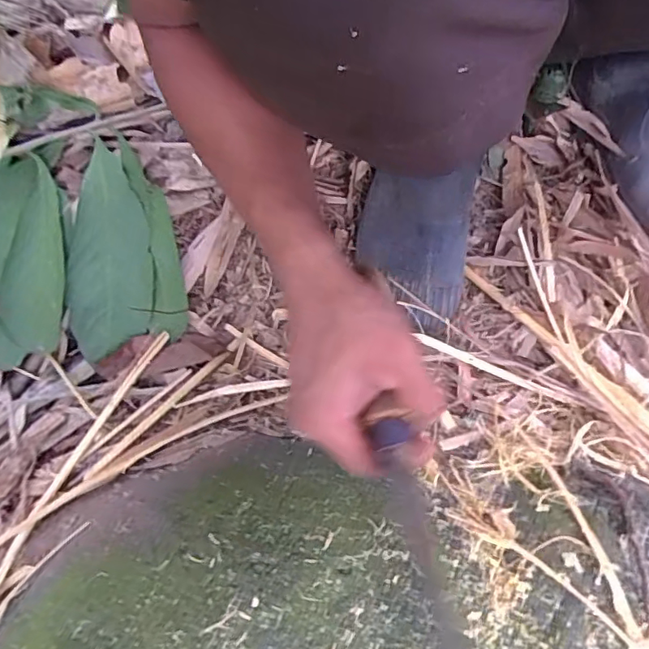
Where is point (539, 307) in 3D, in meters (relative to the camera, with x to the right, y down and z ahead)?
(0.206, -0.017, 0.522)

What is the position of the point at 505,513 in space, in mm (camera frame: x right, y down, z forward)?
(131, 136, 392)

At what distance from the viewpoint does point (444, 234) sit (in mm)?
505

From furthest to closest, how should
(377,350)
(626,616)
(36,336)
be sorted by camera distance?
1. (36,336)
2. (626,616)
3. (377,350)

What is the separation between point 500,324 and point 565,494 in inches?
7.22

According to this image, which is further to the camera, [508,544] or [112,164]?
[112,164]

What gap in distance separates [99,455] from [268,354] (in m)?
0.17

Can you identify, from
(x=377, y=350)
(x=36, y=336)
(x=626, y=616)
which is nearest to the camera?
(x=377, y=350)

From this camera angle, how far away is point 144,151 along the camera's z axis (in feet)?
1.80

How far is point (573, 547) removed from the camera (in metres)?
0.37

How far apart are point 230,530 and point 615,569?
257mm

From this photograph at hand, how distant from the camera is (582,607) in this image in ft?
1.12

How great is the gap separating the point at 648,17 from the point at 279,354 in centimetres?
40.4

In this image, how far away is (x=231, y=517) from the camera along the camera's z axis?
385 millimetres

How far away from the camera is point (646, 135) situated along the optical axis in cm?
53.8

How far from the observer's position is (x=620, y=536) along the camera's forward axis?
14.86 inches

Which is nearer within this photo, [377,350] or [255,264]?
[377,350]

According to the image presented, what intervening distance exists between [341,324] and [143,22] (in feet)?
0.80

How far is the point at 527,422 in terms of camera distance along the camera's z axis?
1.548 ft

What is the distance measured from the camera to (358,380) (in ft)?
0.97

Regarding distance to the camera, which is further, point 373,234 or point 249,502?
point 373,234

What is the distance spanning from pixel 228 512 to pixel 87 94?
1.257ft

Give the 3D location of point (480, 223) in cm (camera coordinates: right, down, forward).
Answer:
(16.2, -10.5, 57.0)
